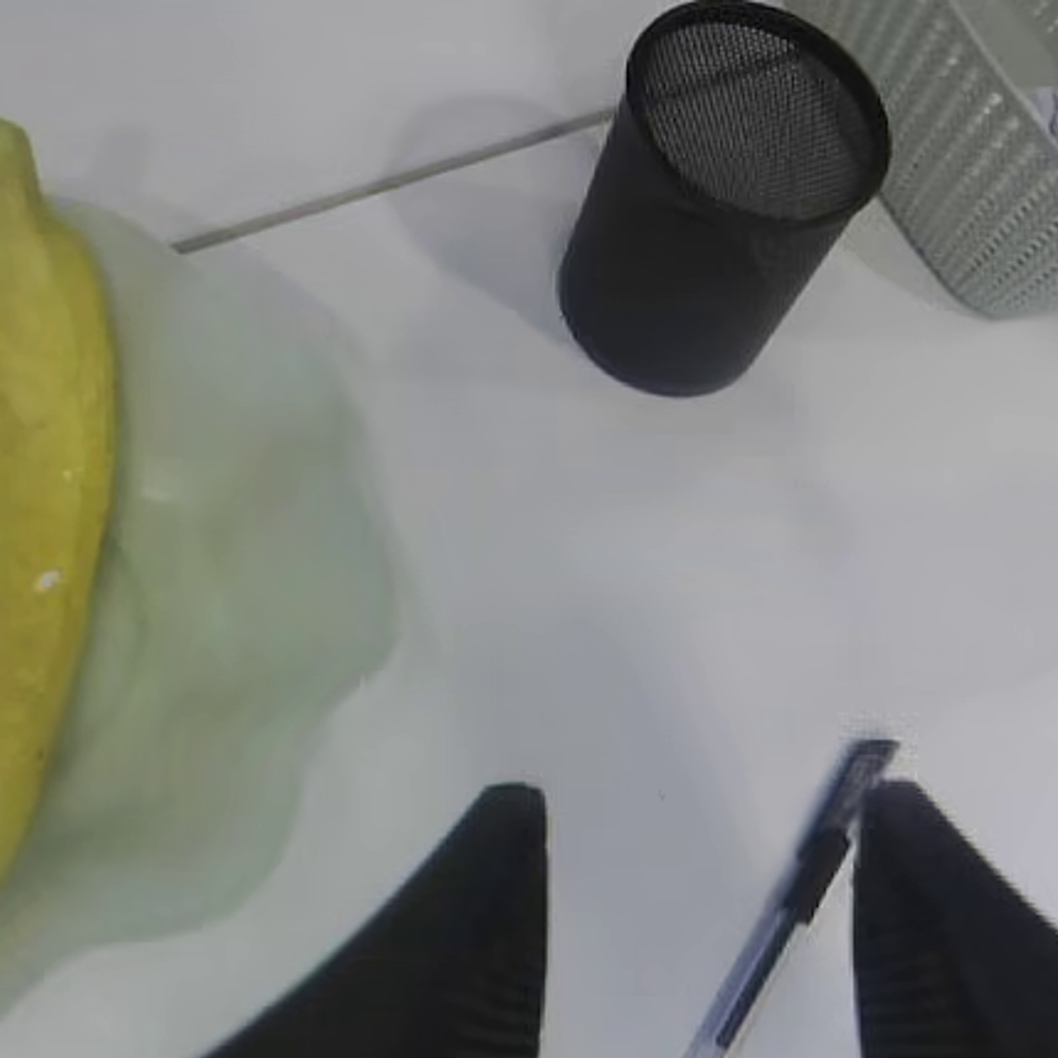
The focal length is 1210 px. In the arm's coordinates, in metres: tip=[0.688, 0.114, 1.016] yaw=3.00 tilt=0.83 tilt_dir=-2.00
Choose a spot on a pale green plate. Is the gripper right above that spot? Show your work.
Pale green plate: pixel (245, 610)
Spot straight below the gripper: (424, 1010)
Gap right in the picture ≈ -0.062 m
Gap up in the picture ≈ 0.104 m
Picture right, in the arm's axes = (cos(yaw), sin(yaw)) = (cos(3.00), sin(3.00)) = (-0.990, 0.141)
Picture up, in the arm's axes = (-sin(yaw), cos(yaw)) = (-0.141, -0.990)
Move = gap right × picture right + gap up × picture up = -0.062 × (-0.990, 0.141) + 0.104 × (-0.141, -0.990) = (0.047, -0.112) m
Goal = tip + move = (0.688, 0.114) + (0.047, -0.112) = (0.735, 0.002) m
Distance to move = √(0.047² + (-0.112)²) = 0.121 m
Lined up (within 0.02 m)? 0.121 ≥ 0.02, so no
